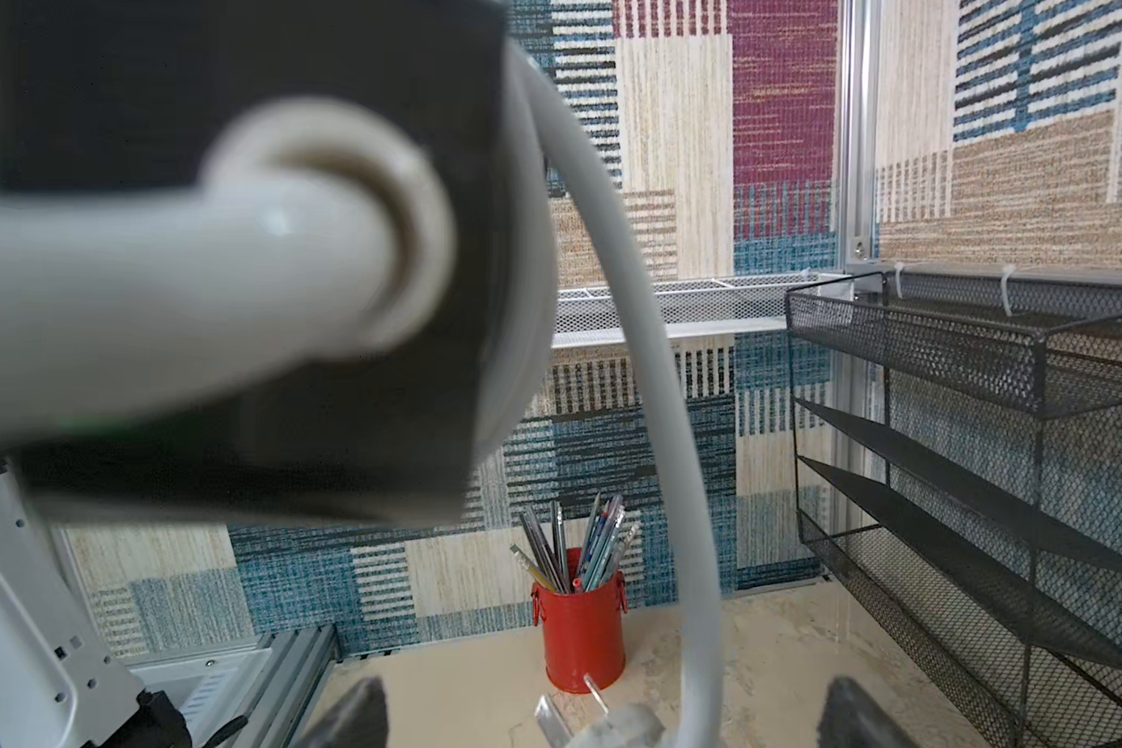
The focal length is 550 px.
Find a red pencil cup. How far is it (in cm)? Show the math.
Pixel: (581, 620)
Endpoints: (544, 640), (621, 629)
Span in pixels = √((621 − 544)² + (640 − 629)²) = 78 px
Actual span ≈ 8.6 cm
Distance from the camera = focal length × actual span ÷ span in pixels = 550 × 8.6 ÷ 78 = 60.6 cm
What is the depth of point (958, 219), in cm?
54.9
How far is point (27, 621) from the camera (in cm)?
36.4
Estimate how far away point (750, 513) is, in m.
0.80
